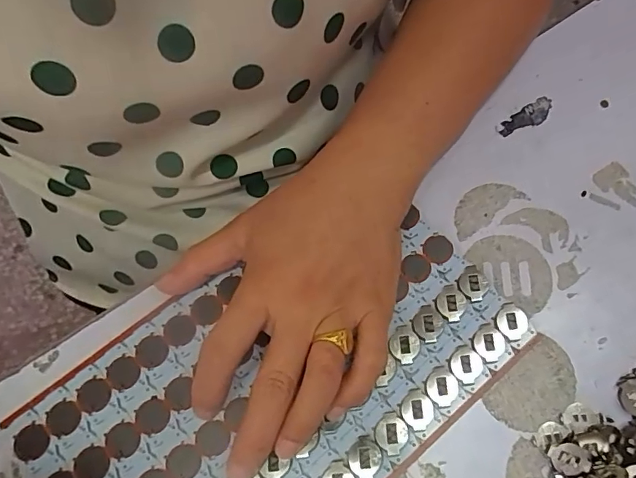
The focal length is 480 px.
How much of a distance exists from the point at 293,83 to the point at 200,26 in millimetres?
55

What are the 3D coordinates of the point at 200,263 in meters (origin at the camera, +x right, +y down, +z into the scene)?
(-0.064, 0.015, 0.278)

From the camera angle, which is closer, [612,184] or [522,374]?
[522,374]

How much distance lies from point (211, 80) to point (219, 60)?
0.011 meters

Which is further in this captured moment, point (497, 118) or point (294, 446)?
point (497, 118)

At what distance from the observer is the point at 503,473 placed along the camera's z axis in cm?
23.2

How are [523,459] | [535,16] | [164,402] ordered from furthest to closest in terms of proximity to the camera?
[535,16] → [164,402] → [523,459]

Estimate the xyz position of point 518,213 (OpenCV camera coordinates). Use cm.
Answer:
(12.8, -1.6, 28.7)

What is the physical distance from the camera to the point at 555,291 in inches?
10.42

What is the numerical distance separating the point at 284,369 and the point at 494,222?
156mm

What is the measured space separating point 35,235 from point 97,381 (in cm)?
16.3

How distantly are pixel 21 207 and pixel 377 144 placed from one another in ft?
0.910

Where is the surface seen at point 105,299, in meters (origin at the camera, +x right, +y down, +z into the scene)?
(-0.169, 0.051, 0.411)

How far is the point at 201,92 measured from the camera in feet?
0.792

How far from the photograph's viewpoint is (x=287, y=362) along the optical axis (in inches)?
9.12

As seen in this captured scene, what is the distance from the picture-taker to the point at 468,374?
248 millimetres

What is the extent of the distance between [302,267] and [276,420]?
0.075 meters

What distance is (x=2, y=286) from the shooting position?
46.10 inches

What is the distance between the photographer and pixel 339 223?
0.248m

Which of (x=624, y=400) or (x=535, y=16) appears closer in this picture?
(x=624, y=400)

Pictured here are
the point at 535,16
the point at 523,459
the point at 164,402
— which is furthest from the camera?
the point at 535,16

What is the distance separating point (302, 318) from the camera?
236 mm

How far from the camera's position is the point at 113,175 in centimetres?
28.8
